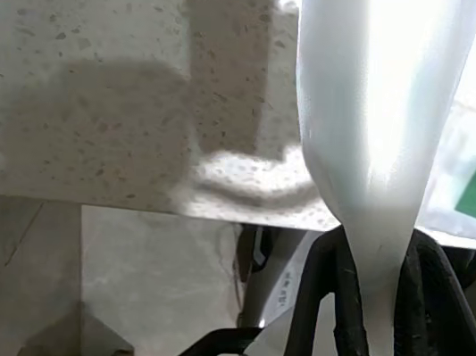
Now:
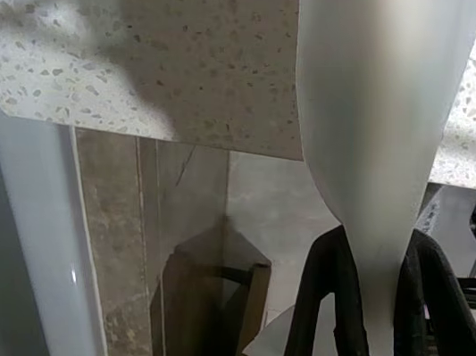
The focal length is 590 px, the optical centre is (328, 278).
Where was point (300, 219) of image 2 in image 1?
[162, 300]
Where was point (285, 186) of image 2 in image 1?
[142, 267]
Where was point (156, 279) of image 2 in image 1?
out of view
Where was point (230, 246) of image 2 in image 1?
[88, 334]
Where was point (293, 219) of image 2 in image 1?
[154, 300]
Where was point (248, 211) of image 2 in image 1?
[106, 294]
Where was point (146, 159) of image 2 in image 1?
out of view
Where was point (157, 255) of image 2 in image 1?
out of view
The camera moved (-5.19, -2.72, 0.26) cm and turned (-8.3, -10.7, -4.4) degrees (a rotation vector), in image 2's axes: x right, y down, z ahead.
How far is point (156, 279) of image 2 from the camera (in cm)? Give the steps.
Same point in image 1: out of view, so can't triangulate
Estimated depth ≈ 70.9 cm
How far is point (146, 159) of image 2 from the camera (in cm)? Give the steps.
Same point in image 1: out of view, so can't triangulate
Estimated depth ≈ 59.1 cm
